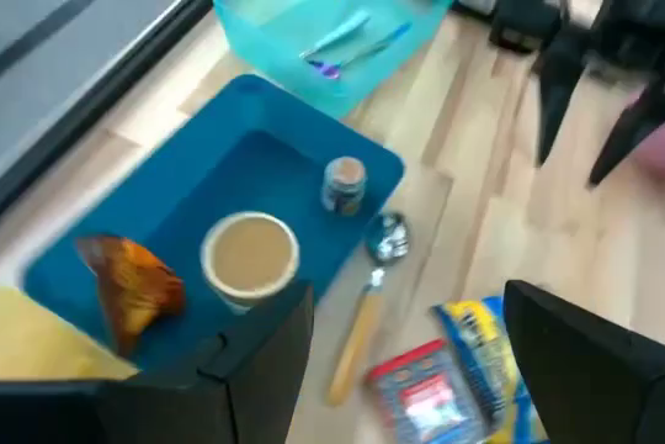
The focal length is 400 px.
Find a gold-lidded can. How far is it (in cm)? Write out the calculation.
Location: (344, 173)
Opposite edges: (324, 182), (364, 188)
Span in pixels = √((364 − 324)² + (188 − 182)²) = 40 px
Real span ≈ 3.8 cm
Depth = focal length × real span / span in pixels = 400 × 3.8 / 40 = 38.0 cm
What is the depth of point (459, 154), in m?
0.466
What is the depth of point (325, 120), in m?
0.381
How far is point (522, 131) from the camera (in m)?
0.501
